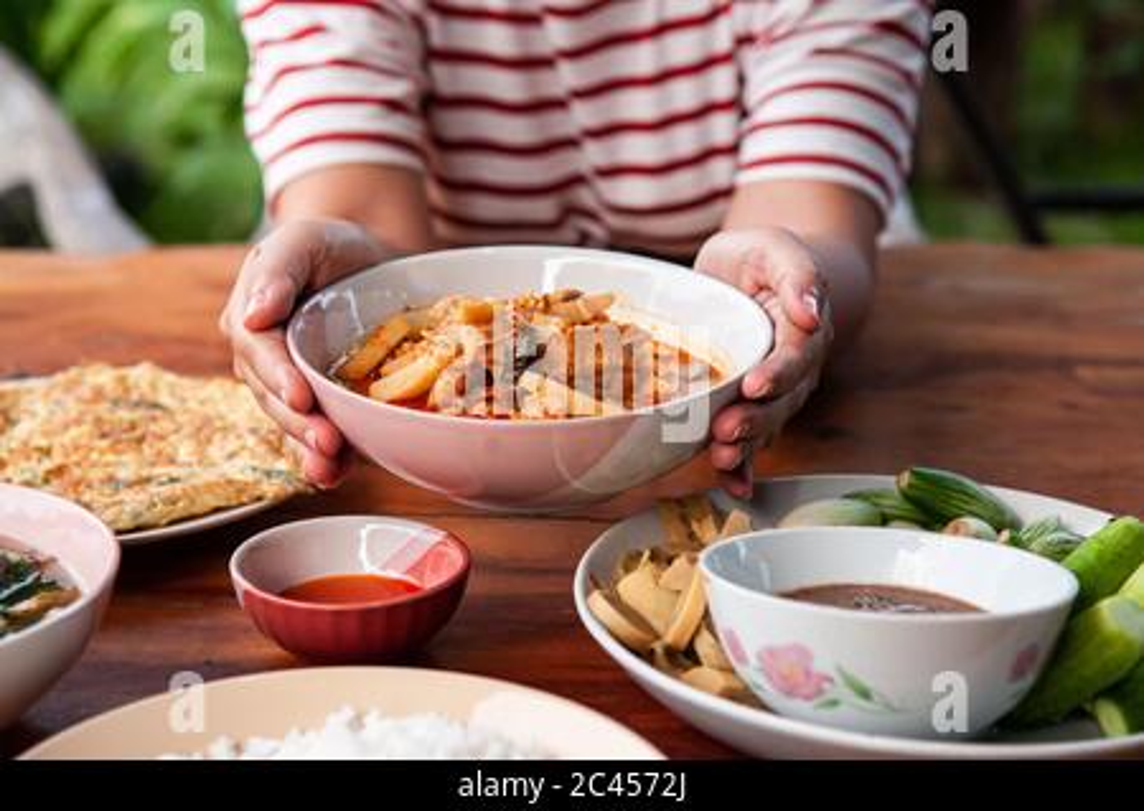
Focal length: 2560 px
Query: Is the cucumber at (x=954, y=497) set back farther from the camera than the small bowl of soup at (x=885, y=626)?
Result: Yes.
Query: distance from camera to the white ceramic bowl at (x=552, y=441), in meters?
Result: Estimated at 1.005 m.
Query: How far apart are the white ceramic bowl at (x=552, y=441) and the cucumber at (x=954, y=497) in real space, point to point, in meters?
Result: That's roughly 0.170 m.
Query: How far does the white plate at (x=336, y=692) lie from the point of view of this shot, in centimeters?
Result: Roughly 91.7 cm from the viewpoint.
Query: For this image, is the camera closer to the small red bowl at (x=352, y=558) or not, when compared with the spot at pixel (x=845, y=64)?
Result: Yes.
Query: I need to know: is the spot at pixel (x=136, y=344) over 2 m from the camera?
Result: No.
